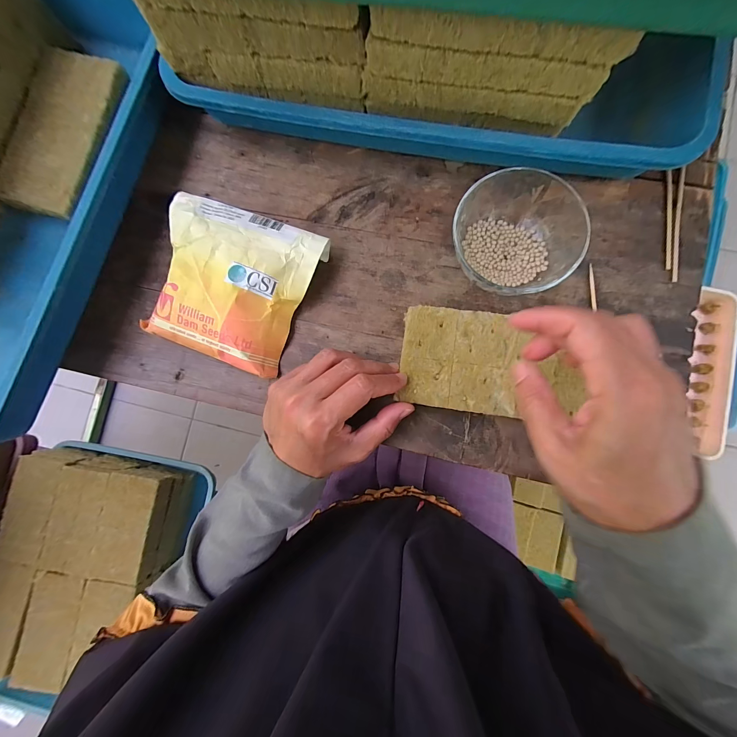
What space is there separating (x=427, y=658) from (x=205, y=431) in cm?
106.8

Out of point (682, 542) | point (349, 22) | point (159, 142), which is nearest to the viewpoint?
point (682, 542)

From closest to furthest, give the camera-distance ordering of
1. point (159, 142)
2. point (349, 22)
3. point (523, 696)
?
point (523, 696), point (349, 22), point (159, 142)

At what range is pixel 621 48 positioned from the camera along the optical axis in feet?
0.574

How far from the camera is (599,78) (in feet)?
0.627

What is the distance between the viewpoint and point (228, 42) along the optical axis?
0.218 metres

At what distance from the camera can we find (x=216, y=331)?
24.6cm

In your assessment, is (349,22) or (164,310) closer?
(349,22)

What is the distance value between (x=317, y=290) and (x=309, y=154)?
0.130 m

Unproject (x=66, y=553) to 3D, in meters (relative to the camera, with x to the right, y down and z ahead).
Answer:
(-0.450, 0.276, 0.468)

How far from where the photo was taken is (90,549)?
46.7 cm

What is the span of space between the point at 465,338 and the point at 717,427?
0.870m

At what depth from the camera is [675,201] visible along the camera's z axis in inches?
10.05

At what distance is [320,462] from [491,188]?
0.247 metres

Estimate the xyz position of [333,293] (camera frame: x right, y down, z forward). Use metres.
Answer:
(-0.030, -0.065, 0.273)

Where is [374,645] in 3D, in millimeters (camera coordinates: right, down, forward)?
(4, 174, 198)

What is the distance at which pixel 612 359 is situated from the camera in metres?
0.144

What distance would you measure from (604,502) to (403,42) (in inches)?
11.08

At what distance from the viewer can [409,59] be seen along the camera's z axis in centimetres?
20.2

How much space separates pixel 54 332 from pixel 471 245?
0.340 m

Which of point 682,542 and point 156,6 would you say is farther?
point 156,6

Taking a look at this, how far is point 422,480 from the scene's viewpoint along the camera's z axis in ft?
1.380

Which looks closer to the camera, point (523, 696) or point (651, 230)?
point (523, 696)
